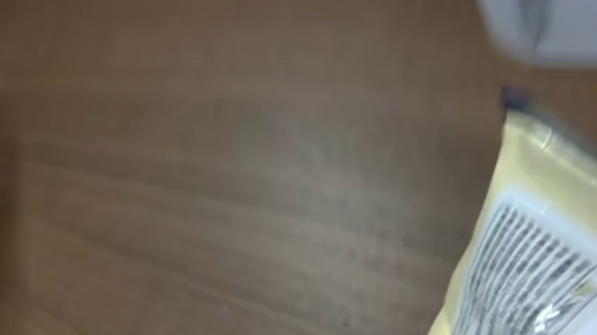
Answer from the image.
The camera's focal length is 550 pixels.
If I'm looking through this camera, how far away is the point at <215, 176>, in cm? 28.0 cm.
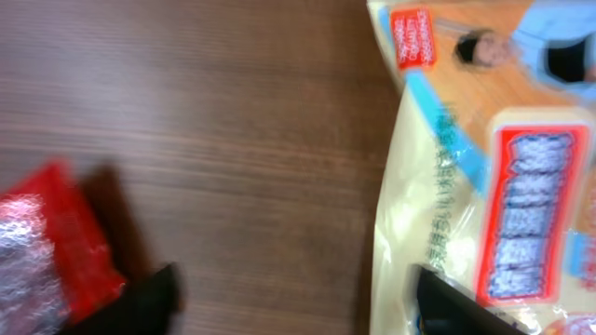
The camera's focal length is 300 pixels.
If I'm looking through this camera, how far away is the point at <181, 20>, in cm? 16.7 cm.
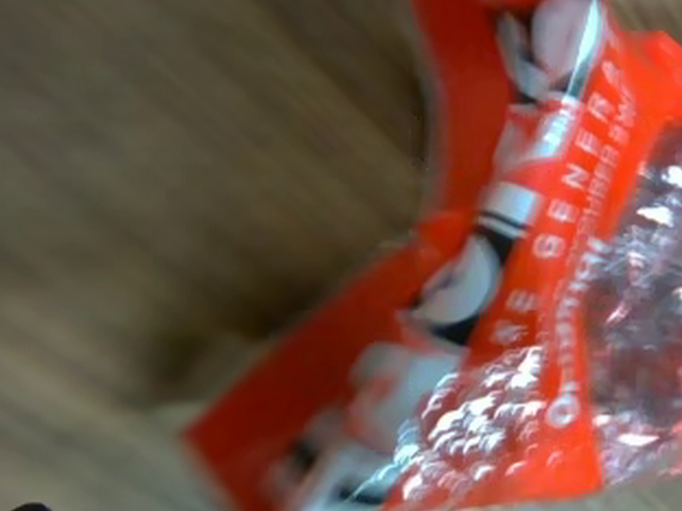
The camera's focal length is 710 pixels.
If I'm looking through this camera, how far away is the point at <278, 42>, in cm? 13.0 cm.
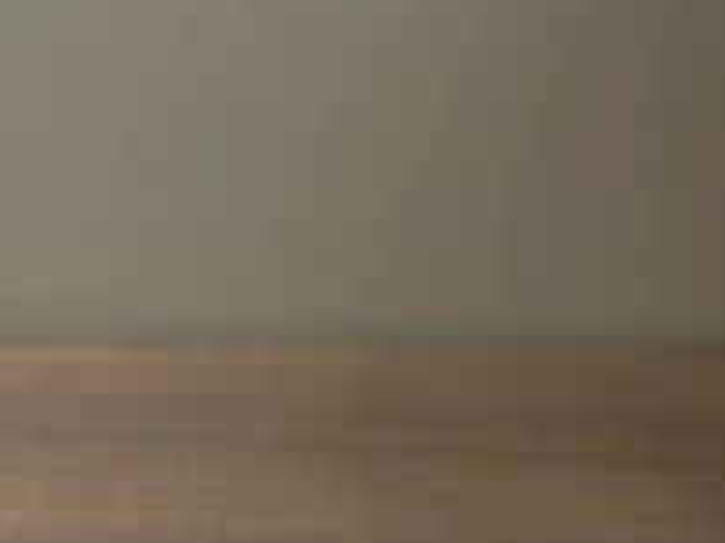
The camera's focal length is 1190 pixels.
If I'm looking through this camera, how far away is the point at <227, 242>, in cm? 62.1 cm.
